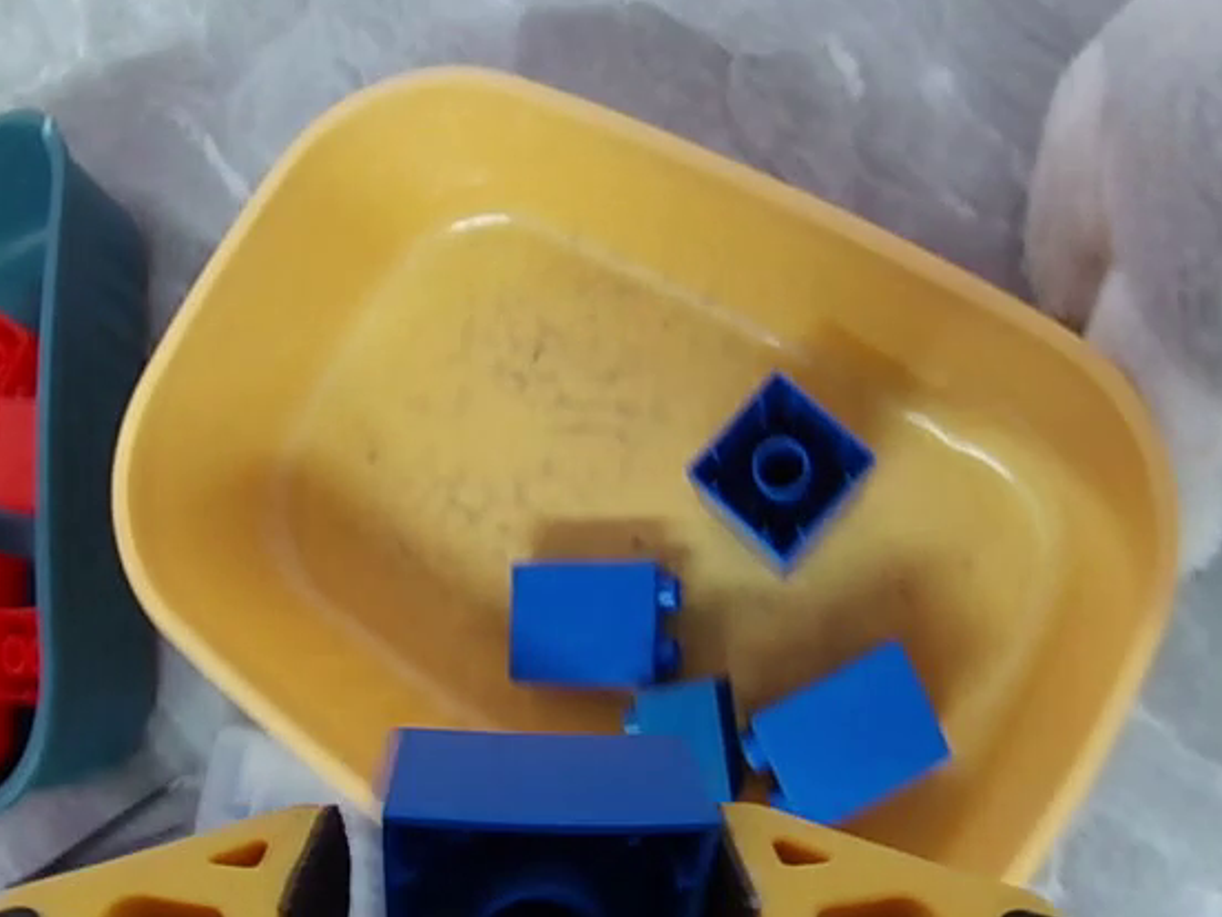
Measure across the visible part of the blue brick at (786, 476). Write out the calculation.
Physical size ≈ 3.2 cm
Opposite edges: (729, 425), (834, 518)
Size in pixels = √((834 - 729)² + (518 - 425)²) = 140 px
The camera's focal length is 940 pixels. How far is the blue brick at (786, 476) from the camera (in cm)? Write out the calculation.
Distance from the camera = focal length · physical size / size in pixels = 940 · 3.2 / 140 = 21.5 cm
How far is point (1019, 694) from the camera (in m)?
0.198
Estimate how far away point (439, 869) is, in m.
0.082
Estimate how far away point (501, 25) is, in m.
0.316
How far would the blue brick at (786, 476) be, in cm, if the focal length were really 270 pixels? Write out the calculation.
Distance from the camera = focal length · physical size / size in pixels = 270 · 3.2 / 140 = 6.2 cm
